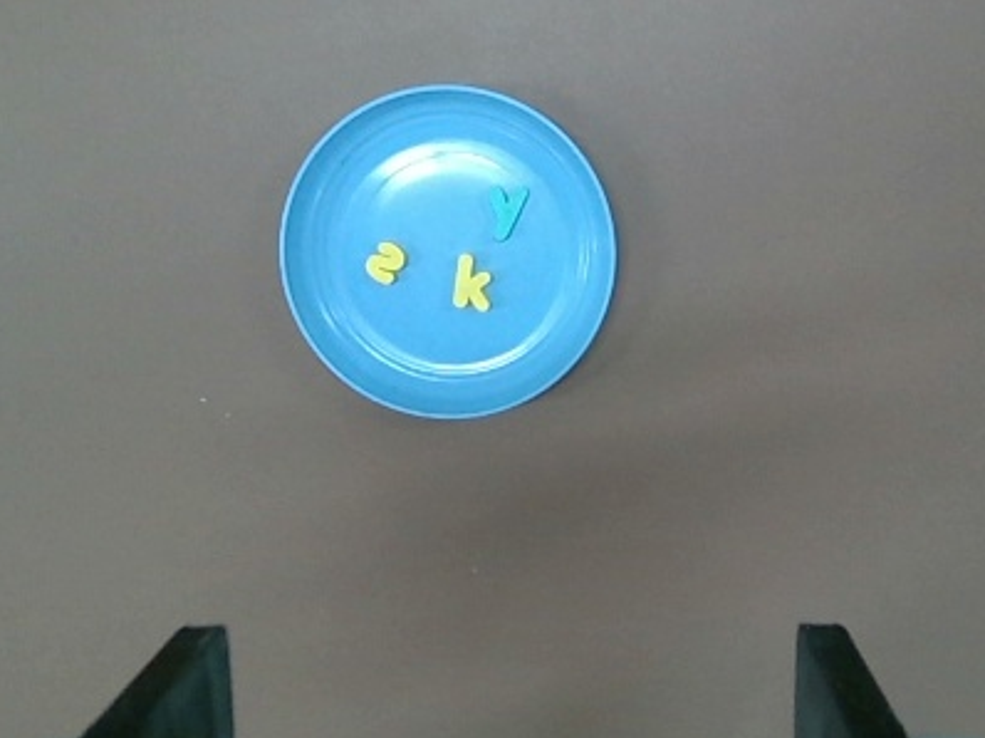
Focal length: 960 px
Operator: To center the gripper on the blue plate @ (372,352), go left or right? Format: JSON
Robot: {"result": "left"}
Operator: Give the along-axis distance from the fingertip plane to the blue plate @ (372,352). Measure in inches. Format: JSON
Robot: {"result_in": 16.6}
